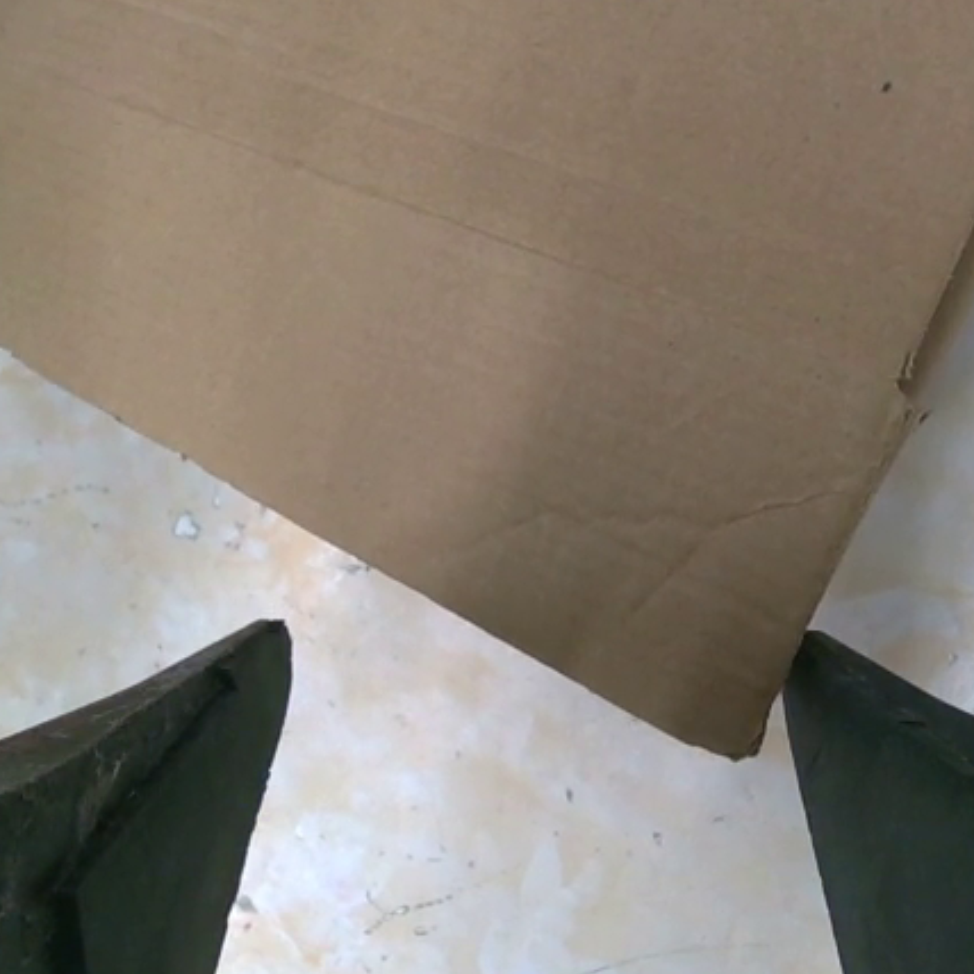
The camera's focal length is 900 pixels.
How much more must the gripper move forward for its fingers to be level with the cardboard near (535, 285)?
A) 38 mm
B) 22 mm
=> A
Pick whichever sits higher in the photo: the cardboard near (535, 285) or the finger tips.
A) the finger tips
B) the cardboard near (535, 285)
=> B
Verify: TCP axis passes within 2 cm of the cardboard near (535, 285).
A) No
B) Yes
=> A
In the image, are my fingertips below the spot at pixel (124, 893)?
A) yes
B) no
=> B
